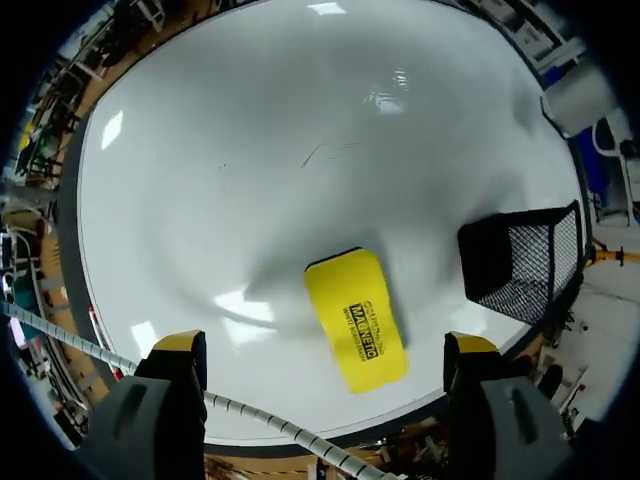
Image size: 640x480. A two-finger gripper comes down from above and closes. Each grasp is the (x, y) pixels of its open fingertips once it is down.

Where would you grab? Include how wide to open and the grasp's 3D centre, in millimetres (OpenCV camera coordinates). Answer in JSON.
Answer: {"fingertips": [[314, 337], [399, 305]], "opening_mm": 71, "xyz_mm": [25, 59, 152]}

